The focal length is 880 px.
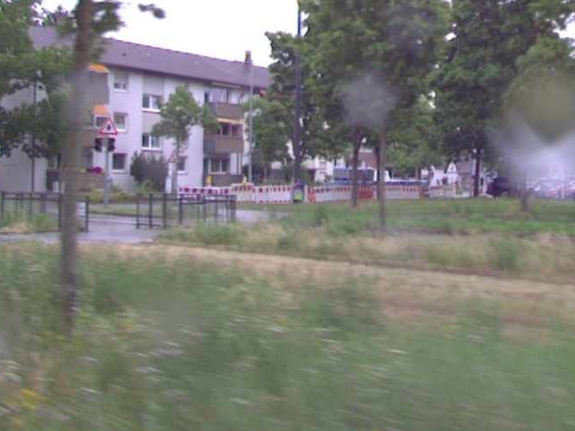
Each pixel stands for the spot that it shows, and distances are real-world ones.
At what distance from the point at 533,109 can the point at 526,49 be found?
218 cm

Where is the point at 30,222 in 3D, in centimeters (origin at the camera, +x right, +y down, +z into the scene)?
(-676, 14, 2463)

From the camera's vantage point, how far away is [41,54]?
50.2m

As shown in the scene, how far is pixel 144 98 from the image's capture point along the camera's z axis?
65.1 meters

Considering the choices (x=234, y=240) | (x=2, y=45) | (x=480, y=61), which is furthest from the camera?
(x=2, y=45)

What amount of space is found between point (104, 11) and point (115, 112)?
57.0 metres

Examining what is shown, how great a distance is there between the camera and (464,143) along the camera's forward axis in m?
59.3

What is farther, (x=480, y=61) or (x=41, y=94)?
(x=41, y=94)

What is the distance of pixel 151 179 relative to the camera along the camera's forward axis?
6206 cm

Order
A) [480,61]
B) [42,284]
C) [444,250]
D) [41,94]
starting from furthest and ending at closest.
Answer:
[41,94] > [480,61] > [444,250] > [42,284]

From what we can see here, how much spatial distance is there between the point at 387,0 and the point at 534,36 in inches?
580

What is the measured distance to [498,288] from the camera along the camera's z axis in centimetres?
1167

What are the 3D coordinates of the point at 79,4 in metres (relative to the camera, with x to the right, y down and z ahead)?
(-1.48, -1.49, 6.51)

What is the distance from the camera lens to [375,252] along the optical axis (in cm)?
1549

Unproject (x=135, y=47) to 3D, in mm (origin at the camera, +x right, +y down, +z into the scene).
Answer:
(-11818, -12979, 70925)

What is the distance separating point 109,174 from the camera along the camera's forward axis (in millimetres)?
62514

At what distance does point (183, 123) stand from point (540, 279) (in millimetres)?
45491

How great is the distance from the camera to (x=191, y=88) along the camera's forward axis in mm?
68459

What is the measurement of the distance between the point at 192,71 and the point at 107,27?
64858mm

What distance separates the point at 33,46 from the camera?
1980 inches

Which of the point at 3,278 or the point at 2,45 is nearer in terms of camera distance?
the point at 3,278

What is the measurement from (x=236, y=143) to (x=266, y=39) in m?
27.6

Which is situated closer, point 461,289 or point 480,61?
point 461,289
